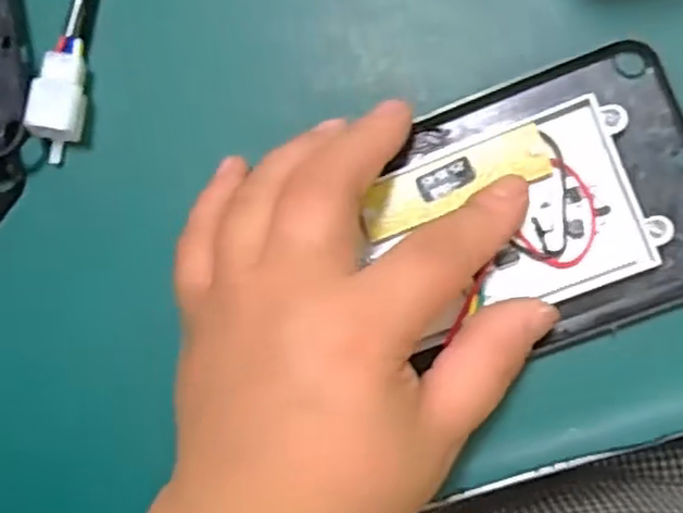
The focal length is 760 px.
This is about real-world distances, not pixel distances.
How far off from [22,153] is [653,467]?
12.29 inches

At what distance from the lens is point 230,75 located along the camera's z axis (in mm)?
289

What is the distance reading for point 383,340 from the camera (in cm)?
20.8

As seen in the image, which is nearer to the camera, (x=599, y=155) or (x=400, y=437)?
(x=400, y=437)

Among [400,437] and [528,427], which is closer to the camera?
[400,437]

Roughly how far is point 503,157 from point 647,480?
18.9 centimetres

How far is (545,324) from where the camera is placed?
0.780 ft

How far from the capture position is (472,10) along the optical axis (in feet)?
0.873

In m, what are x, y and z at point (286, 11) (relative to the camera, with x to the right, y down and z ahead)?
(-0.020, -0.090, 0.283)

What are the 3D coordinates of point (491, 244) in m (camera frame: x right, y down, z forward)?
(0.046, -0.004, 0.232)

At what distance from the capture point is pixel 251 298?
0.223 m

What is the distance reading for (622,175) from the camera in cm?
24.6

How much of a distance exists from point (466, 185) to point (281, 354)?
0.091m

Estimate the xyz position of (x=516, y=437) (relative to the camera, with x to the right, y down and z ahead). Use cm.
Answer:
(6.0, 6.2, 25.7)

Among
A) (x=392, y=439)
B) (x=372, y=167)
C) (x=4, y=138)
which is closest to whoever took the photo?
(x=392, y=439)

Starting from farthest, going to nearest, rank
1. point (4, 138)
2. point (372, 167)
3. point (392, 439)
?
point (4, 138)
point (372, 167)
point (392, 439)

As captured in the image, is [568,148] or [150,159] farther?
[150,159]

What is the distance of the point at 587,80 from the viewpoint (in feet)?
0.844

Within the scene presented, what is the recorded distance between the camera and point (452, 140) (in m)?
0.263

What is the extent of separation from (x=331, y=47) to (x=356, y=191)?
0.249ft

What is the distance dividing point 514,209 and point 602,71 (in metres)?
0.060

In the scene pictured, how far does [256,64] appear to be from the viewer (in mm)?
288

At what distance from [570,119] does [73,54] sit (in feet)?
0.588
